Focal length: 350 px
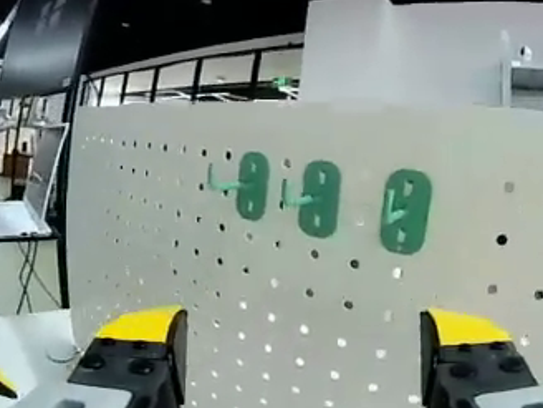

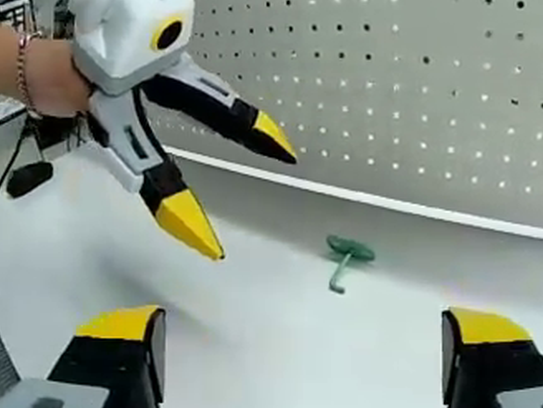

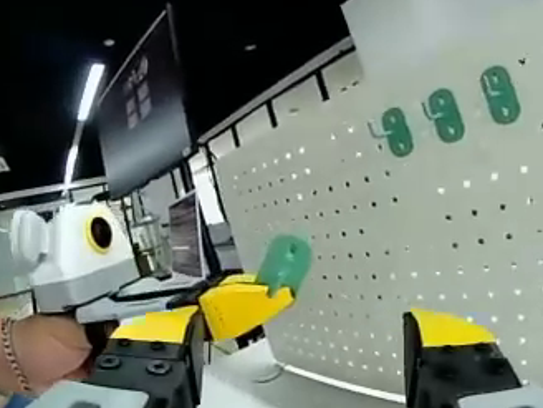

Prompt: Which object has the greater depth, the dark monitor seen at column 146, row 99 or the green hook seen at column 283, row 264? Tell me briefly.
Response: the dark monitor

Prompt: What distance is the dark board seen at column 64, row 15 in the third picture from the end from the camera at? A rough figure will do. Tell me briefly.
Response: About 22 inches.

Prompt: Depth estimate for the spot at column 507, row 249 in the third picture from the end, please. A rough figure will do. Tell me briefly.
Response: Approximately 6 inches.

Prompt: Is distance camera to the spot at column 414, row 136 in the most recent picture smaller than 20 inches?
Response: yes

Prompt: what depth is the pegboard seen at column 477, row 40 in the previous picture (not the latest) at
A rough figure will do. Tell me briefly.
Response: Close to 8 inches.

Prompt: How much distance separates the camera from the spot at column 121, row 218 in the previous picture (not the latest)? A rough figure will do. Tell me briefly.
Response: 16 inches.

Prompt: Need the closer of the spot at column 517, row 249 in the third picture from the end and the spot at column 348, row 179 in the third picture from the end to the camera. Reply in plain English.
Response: the spot at column 517, row 249 in the third picture from the end

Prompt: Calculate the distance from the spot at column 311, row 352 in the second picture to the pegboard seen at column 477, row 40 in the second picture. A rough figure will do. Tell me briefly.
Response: Close to 10 inches.

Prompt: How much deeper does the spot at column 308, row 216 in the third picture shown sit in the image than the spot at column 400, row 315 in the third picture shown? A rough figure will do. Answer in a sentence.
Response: I'd say 3 inches.

